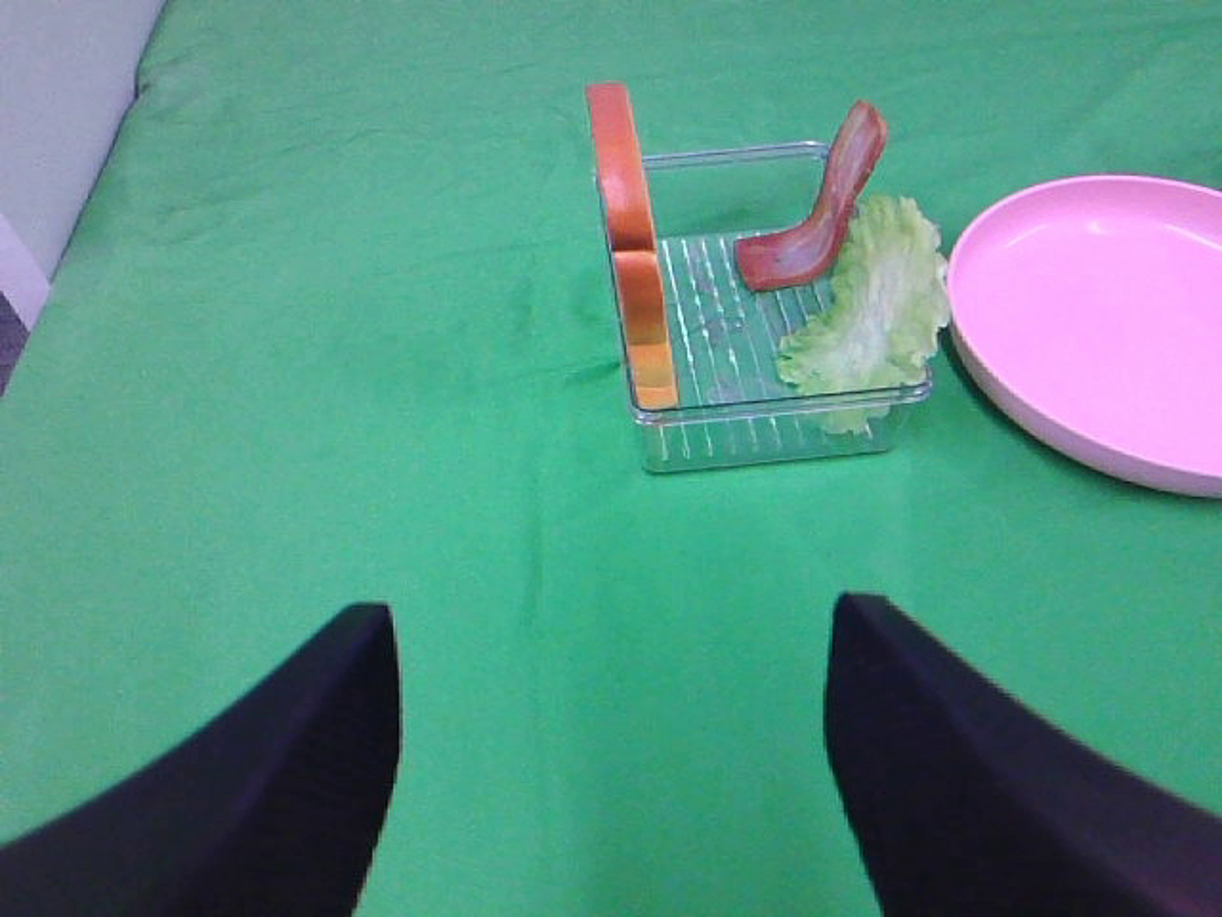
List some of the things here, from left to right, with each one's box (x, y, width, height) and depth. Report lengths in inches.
1. wire dish rack: [628, 141, 304, 331]; 15.9 in
2. green lettuce: [777, 197, 174, 237]; 17.6 in
3. pink plate: [947, 176, 275, 321]; 19.5 in

